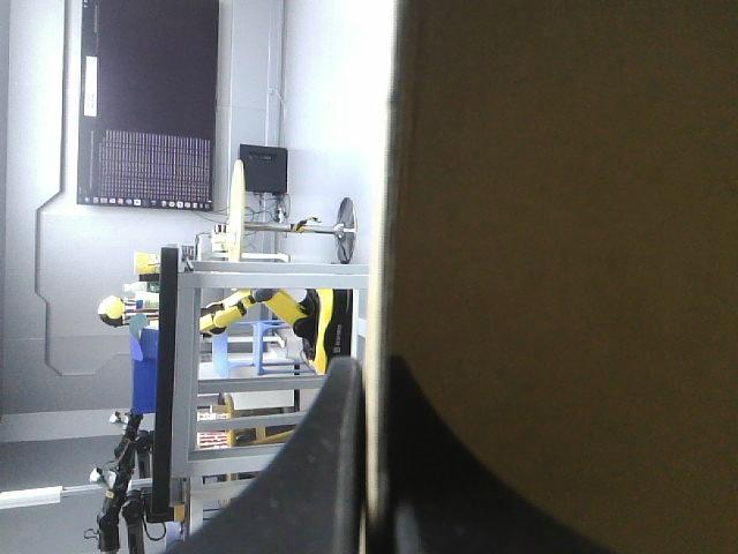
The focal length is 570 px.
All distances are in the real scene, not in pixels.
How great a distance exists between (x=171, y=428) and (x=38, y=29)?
4.16m

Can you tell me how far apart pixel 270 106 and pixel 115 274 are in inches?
77.26

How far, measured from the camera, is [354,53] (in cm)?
362.9

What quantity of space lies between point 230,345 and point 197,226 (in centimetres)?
120.5

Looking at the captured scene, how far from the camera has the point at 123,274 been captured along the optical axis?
4830 mm

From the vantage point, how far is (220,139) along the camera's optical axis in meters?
5.02

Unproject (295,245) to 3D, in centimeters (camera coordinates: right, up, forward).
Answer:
(-57.9, 2.9, 479.1)

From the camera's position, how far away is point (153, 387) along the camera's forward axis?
1788 millimetres

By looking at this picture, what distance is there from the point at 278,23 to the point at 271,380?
11.613ft

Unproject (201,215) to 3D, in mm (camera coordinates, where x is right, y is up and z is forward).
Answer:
(-1427, 293, 4993)

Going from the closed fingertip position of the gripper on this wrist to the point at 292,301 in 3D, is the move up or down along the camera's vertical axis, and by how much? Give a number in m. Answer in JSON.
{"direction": "down", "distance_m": 0.322}

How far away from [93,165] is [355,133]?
7.924 ft

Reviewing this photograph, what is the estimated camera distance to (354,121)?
3.61 meters

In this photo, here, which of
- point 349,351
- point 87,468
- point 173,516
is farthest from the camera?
point 87,468

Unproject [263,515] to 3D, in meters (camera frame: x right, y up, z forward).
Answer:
(-0.012, -0.031, 0.066)

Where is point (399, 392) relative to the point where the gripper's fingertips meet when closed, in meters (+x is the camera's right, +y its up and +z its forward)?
(0.004, 0.007, -0.022)

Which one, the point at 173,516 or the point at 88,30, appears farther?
the point at 88,30

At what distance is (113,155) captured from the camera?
4.73 meters

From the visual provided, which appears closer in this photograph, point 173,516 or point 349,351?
point 173,516

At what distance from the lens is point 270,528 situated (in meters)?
0.06

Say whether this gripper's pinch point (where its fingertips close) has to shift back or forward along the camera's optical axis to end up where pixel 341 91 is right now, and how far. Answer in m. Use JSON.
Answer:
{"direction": "forward", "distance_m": 3.717}

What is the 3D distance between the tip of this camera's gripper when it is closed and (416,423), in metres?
0.03

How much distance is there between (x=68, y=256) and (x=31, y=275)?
304 millimetres

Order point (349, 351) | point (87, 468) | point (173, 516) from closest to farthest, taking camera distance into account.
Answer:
1. point (173, 516)
2. point (349, 351)
3. point (87, 468)

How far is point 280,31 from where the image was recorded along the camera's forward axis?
5148mm

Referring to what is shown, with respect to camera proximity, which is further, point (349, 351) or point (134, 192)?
point (134, 192)

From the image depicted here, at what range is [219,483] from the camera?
1942 mm
